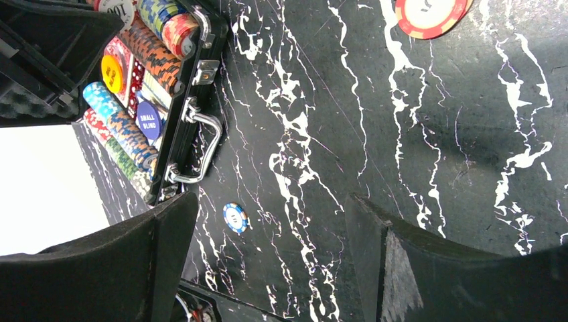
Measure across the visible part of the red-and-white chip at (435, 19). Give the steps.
Physical span ≈ 3.5 cm
Edge pixels: (398, 19), (459, 19)
Span in the image = 459 − 398 = 61 px
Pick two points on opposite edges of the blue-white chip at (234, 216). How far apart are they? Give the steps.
Physical span ≈ 3.9 cm
Edge pixels: (226, 205), (244, 230)
Span in the image = √((244 − 226)² + (230 − 205)²) = 31 px
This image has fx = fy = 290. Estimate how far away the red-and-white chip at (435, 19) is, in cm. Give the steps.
Distance from the camera = focal length × physical span ÷ span in the image = 290 × 3.5 ÷ 61 = 16.6 cm
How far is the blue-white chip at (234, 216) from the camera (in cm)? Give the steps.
Distance from the camera = focal length × physical span ÷ span in the image = 290 × 3.9 ÷ 31 = 36.5 cm
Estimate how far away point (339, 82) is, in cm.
22.9
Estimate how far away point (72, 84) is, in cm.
24.5
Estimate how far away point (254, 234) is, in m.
0.352
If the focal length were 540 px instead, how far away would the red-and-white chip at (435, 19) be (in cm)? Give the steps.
Distance from the camera = focal length × physical span ÷ span in the image = 540 × 3.5 ÷ 61 = 31.0 cm
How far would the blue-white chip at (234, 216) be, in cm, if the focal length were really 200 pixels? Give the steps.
Distance from the camera = focal length × physical span ÷ span in the image = 200 × 3.9 ÷ 31 = 25.2 cm
